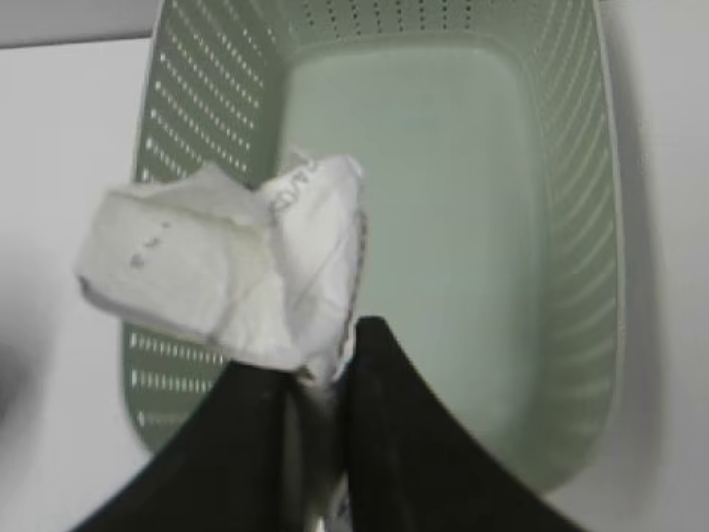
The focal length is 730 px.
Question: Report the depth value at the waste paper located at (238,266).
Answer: 0.10 meters

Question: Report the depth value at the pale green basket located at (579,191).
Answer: 0.26 meters

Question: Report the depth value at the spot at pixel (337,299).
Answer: 0.10 meters

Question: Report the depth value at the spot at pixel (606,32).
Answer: 0.32 meters

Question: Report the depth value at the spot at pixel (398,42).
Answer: 0.33 meters

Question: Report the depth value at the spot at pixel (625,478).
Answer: 0.27 meters

